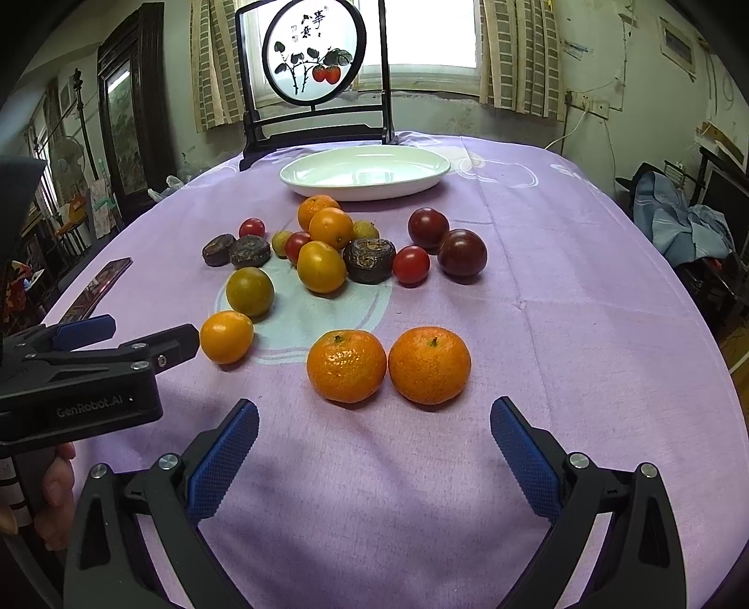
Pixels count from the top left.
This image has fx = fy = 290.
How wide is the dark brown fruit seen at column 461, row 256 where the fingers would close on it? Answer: 3.9 cm
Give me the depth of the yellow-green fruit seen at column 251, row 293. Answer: 19.4 cm
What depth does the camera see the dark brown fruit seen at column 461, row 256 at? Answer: 21.4 cm
